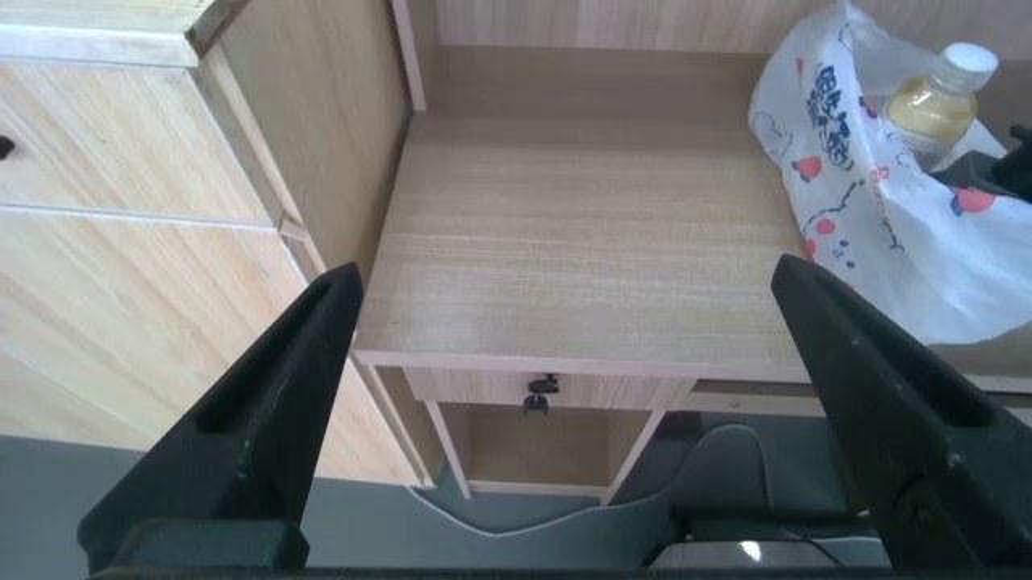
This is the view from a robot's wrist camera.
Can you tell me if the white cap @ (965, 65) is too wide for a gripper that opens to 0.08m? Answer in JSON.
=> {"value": false}
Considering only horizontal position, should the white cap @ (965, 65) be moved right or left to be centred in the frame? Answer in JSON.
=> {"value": "left"}
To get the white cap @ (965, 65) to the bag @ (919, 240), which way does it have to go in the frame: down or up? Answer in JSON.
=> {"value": "down"}
